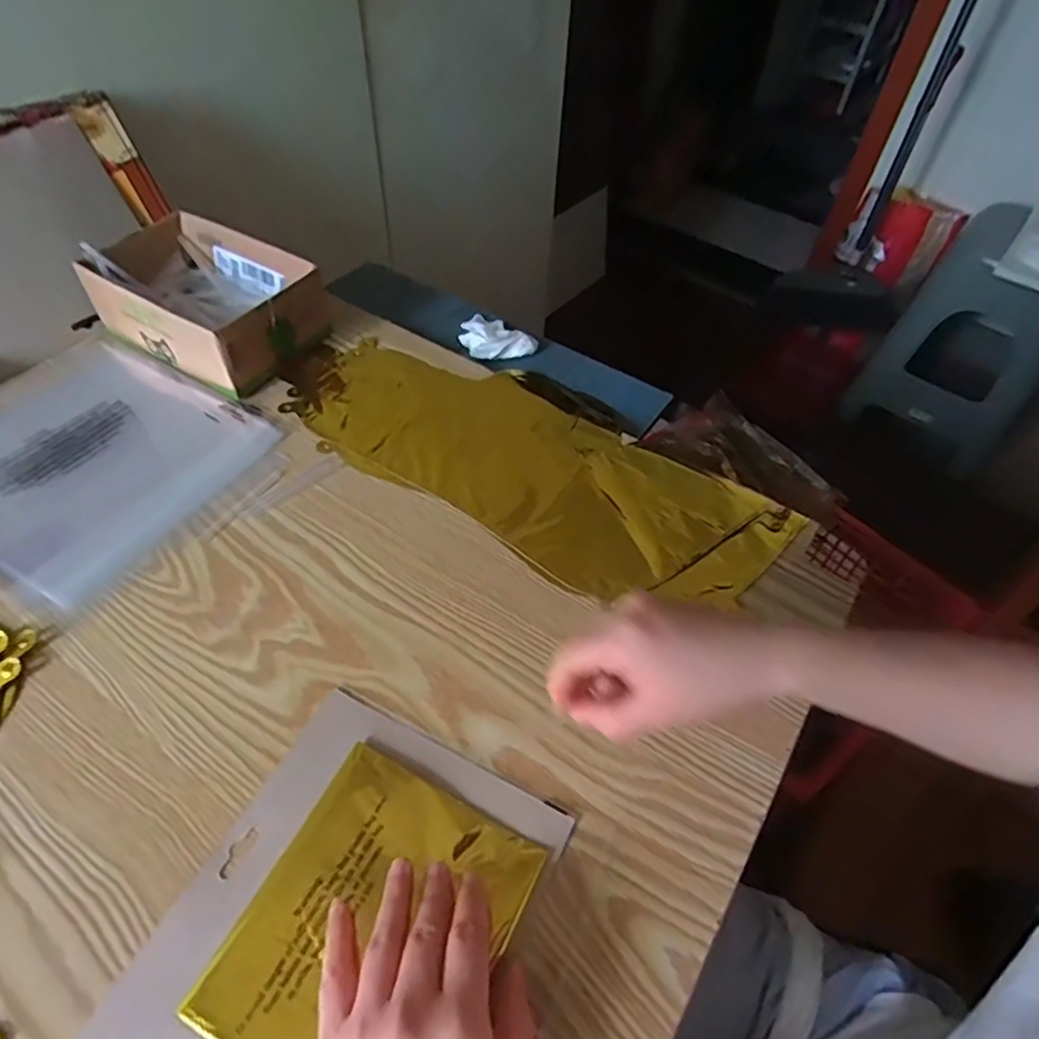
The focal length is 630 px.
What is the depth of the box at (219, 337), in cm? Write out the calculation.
Edges: (106, 247), (308, 347)
True size ≈ 21.4 cm
Size in the image = √((308 − 106)² + (347 − 247)²) = 225 px
Distance from the camera = focal length × true size ÷ size in the image = 630 × 21.4 ÷ 225 = 59.9 cm
